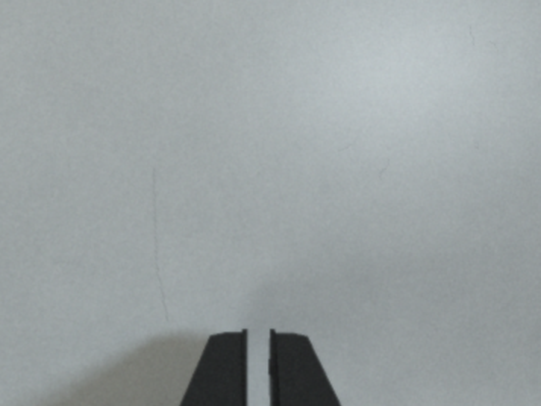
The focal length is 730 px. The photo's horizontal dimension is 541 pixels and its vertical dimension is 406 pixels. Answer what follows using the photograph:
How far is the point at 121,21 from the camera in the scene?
12.1 centimetres

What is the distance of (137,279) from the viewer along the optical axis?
0.410 ft

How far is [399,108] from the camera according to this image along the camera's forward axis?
14.5cm

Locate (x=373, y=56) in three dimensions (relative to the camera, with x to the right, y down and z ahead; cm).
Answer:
(2.0, -2.9, 14.2)

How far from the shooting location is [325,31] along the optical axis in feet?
0.449

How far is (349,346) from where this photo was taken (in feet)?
0.471

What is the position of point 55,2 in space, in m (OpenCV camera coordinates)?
(-0.035, -0.033, 0.116)

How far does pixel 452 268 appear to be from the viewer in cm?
15.3

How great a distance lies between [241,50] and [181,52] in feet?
0.038

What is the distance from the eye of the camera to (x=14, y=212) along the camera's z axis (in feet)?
0.380

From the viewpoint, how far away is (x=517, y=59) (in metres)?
0.157

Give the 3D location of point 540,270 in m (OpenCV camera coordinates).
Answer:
(0.059, 0.015, 0.163)

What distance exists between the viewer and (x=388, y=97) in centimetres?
14.4
